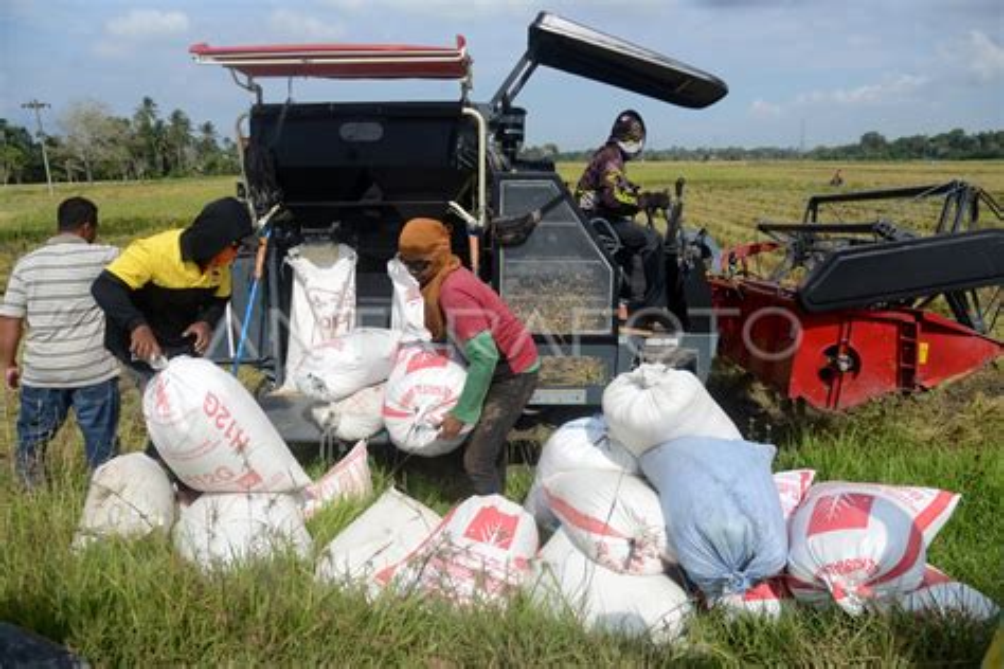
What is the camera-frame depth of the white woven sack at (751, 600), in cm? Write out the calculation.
Opposite edges: (711, 606), (784, 578)
Actual span across the view ≈ 24.3 cm
Span in the image = √((784 - 711)² + (606 - 578)²) = 78 px
Focal length ≈ 860 px
Distance = focal length × actual span / span in the image = 860 × 24.3 / 78 = 267.9 cm
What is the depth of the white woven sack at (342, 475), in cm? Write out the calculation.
Opposite edges: (303, 515), (369, 456)
Actual span across the view ≈ 37.6 cm
Span in the image = √((369 - 303)² + (515 - 456)²) = 89 px
Distance = focal length × actual span / span in the image = 860 × 37.6 / 89 = 363.3 cm
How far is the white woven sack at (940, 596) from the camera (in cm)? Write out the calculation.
Opposite edges: (898, 599), (996, 612)
Actual span across the view ≈ 30.1 cm
Span in the image = √((996 - 898)² + (612 - 599)²) = 99 px
Distance = focal length × actual span / span in the image = 860 × 30.1 / 99 = 261.5 cm
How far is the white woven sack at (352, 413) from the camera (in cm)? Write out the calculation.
Opposite edges: (310, 416), (384, 390)
Actual span across the view ≈ 38.8 cm
Span in the image = √((384 - 310)² + (416 - 390)²) = 78 px
Distance = focal length × actual span / span in the image = 860 × 38.8 / 78 = 427.8 cm
